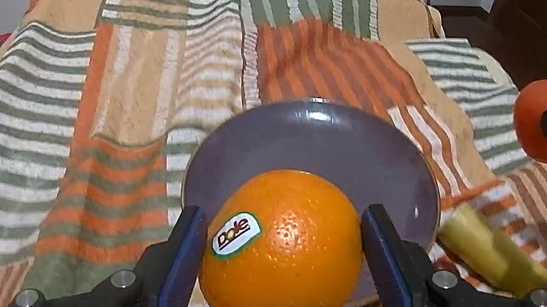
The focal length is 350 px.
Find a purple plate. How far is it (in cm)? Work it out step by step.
Location: (345, 145)
Opposite edges: (196, 151), (434, 181)
Span in the image = √((434 − 196)² + (181 − 151)²) = 240 px
Actual span ≈ 19.1 cm
Depth = focal length × actual span / span in the image = 350 × 19.1 / 240 = 27.9 cm
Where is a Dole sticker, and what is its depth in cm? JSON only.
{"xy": [242, 226], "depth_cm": 10.6}
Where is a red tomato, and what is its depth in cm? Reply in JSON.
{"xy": [542, 94], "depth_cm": 15.2}
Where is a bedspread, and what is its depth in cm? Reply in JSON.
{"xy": [48, 181], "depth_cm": 24.6}
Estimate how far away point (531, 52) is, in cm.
167.6
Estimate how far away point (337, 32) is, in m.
0.45
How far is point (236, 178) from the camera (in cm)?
25.9
